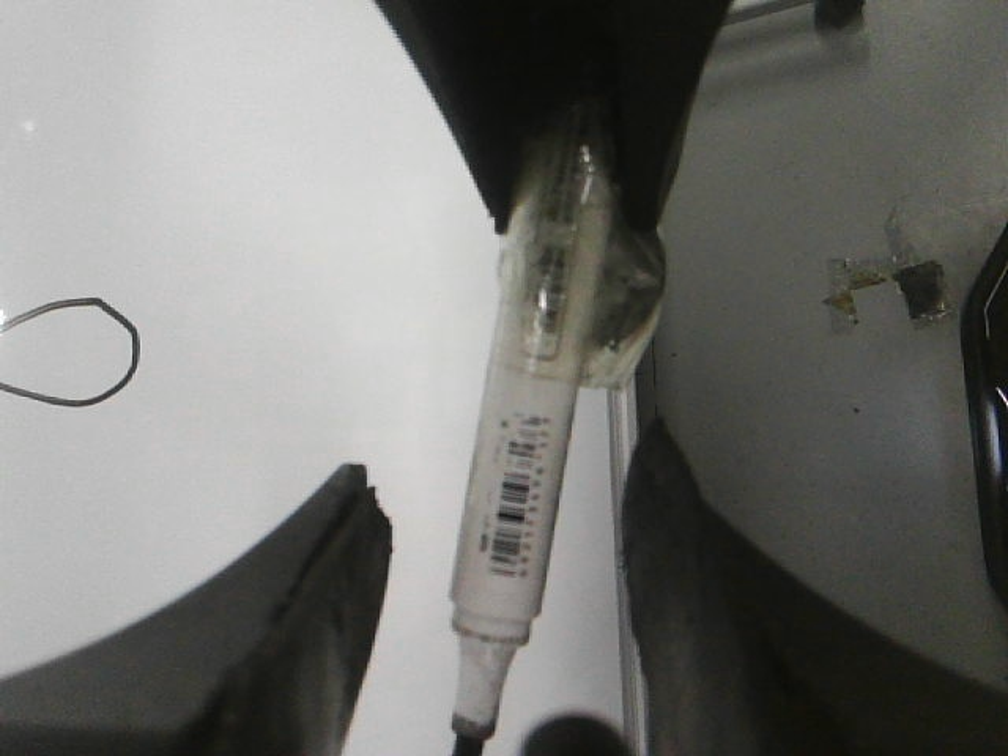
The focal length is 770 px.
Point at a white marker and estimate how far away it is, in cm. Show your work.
Location: (561, 219)
Opposite edges: (481, 415), (569, 430)
Size in pixels = sqrt((569 - 481)^2 + (430 - 415)^2) = 89 px
Real size: about 1.3 cm
Depth = focal length * real size / size in pixels = 770 * 1.3 / 89 = 11.2 cm
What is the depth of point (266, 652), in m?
0.070
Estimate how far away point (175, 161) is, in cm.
30.3
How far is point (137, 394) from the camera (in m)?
0.285
